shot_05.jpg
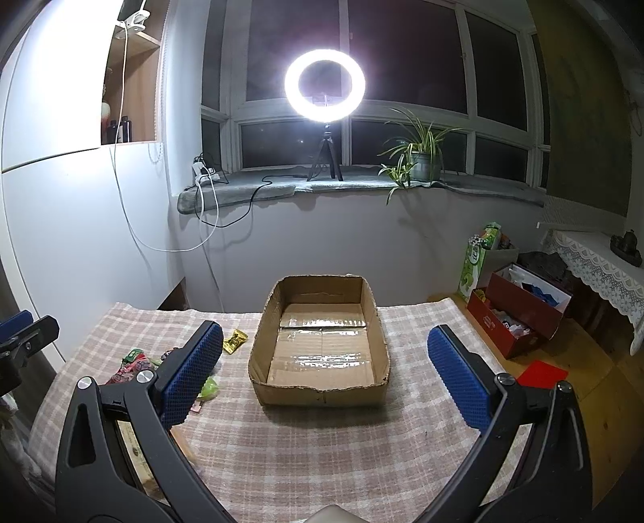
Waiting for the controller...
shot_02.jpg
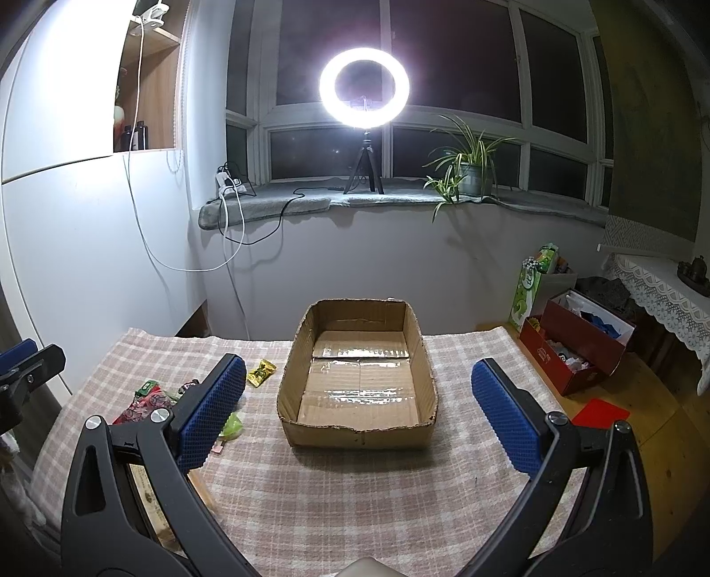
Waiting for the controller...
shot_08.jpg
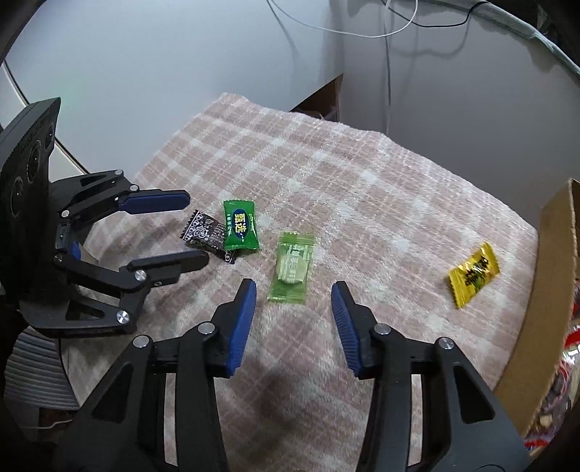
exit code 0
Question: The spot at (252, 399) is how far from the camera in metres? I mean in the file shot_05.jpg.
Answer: 0.283 m

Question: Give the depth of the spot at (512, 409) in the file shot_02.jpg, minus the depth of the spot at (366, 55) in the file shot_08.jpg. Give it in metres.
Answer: -0.343 m

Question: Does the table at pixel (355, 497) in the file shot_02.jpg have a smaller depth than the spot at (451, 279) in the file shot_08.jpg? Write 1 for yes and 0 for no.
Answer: 0

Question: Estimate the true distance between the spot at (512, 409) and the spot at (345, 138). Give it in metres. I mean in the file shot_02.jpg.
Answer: 1.519 m

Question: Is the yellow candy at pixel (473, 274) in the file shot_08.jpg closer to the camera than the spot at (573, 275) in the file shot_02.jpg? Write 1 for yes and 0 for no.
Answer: 1

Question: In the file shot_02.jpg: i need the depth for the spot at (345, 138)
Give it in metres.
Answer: 1.349 m

